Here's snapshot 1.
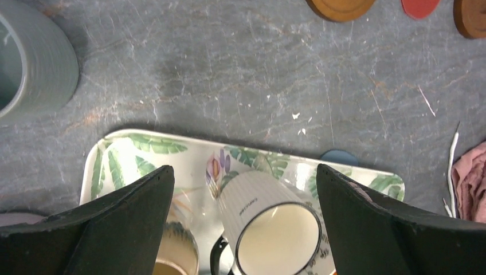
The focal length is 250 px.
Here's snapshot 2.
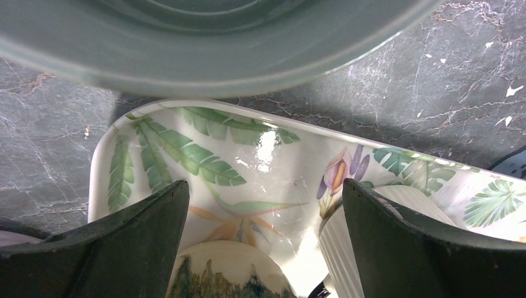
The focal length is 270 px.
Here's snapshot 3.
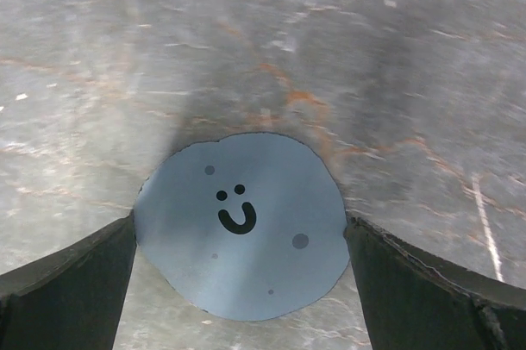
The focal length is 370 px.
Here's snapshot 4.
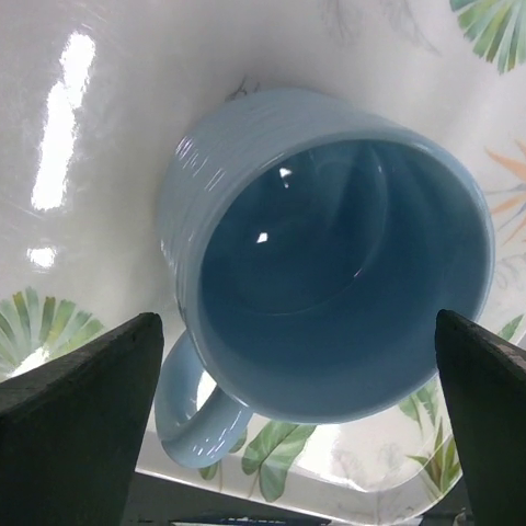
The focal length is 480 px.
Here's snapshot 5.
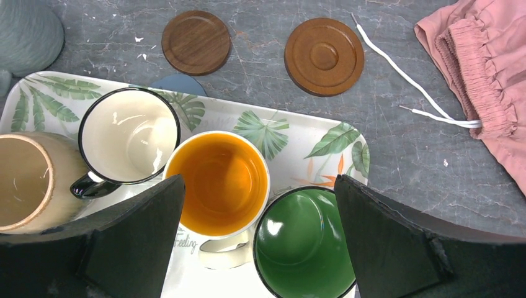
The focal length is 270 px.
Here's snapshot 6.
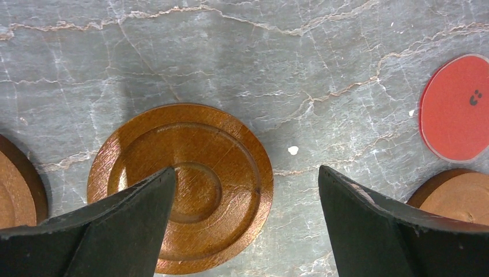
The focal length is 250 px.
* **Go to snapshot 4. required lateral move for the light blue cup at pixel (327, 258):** right
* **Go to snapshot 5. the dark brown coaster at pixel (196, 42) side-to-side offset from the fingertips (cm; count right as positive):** -9
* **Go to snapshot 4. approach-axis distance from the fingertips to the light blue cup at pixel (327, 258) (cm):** 5
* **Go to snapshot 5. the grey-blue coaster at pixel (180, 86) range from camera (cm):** 35
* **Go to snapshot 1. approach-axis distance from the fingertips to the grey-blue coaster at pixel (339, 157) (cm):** 12
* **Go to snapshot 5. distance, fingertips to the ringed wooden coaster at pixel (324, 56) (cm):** 28
